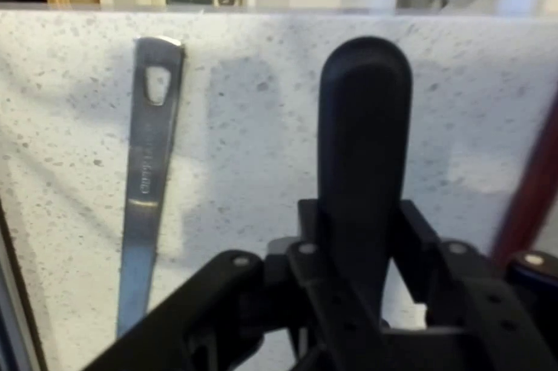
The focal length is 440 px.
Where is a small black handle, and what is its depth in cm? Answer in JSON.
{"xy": [367, 69], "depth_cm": 13.1}
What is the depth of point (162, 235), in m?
0.232
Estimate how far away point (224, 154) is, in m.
0.213
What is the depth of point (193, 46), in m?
0.190
